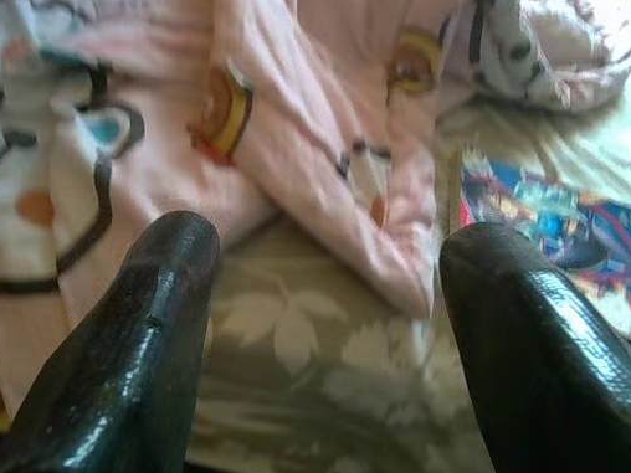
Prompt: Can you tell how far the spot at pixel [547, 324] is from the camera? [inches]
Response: 2.6 inches

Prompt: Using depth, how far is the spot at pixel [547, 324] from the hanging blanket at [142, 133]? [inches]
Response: 12.4 inches

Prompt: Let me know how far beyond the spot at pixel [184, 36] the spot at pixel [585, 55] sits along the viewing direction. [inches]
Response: 8.0 inches

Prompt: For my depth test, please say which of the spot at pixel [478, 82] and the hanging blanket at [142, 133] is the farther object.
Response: the spot at pixel [478, 82]

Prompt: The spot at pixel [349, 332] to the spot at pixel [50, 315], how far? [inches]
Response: 7.6 inches

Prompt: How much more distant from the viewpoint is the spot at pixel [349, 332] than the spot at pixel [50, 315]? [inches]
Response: 3.0 inches

